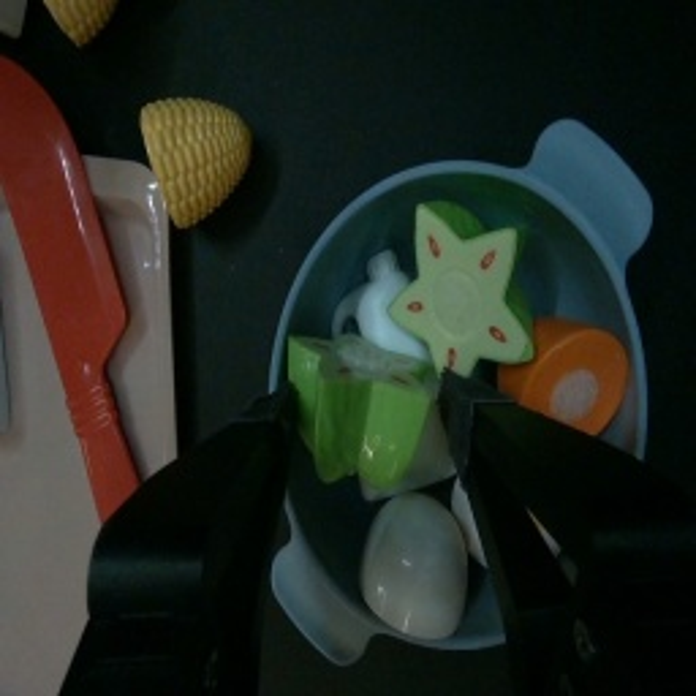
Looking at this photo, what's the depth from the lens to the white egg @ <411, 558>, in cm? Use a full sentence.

Relative to the camera, the white egg @ <411, 558> sits at a depth of 14 centimetres.

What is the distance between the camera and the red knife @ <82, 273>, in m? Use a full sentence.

The depth of the red knife @ <82, 273> is 0.19 metres.

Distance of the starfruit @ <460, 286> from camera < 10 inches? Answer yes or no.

Yes.

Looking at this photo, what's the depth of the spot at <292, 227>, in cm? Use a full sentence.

The z-distance from the camera to the spot at <292, 227> is 19 centimetres.

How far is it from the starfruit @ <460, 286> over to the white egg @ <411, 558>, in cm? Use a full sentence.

From the starfruit @ <460, 286> to the white egg @ <411, 558> it is 7 centimetres.

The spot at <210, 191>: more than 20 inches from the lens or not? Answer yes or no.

No.

